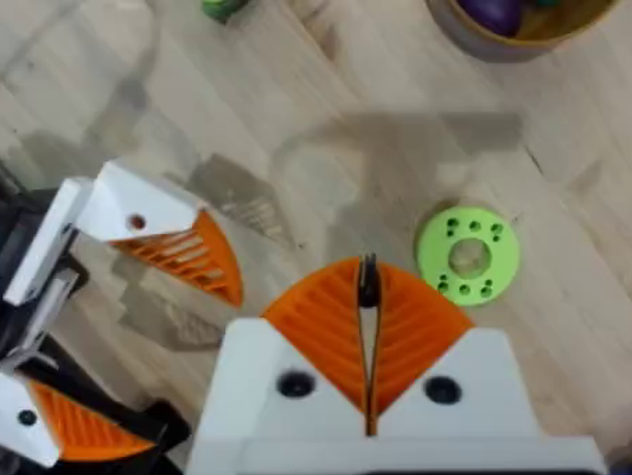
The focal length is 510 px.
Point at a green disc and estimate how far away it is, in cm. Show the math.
Location: (469, 280)
Endpoints: (427, 222), (509, 284)
Apparent span = √((509 - 427)² + (284 - 222)²) = 103 px
Physical span ≈ 9.3 cm
Depth = focal length × physical span / apparent span = 510 × 9.3 / 103 = 46.0 cm
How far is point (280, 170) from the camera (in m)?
0.446
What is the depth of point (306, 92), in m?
0.431
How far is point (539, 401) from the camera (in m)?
0.501
